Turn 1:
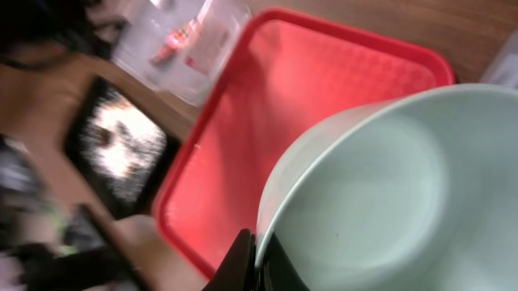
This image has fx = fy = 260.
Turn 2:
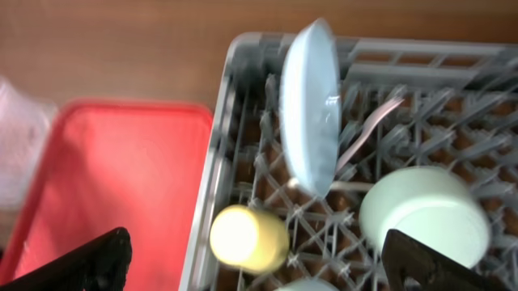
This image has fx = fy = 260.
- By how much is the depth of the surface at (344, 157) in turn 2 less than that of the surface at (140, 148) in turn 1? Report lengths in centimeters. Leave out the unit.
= 12.0
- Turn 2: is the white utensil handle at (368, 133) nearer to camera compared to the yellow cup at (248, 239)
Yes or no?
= No.
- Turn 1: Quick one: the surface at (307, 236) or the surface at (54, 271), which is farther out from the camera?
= surface at (54, 271)
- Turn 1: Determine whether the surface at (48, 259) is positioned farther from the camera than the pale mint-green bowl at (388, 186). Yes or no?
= Yes.
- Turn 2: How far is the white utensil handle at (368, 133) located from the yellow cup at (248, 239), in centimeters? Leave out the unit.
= 19.0
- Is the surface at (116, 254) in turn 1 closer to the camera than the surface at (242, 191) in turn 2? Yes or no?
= No.
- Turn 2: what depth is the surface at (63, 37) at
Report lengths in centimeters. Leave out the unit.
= 52.0
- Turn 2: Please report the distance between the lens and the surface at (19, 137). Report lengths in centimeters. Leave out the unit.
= 40.2
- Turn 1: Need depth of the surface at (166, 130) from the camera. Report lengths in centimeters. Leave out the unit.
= 46.3
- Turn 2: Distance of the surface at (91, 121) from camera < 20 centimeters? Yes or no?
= No.
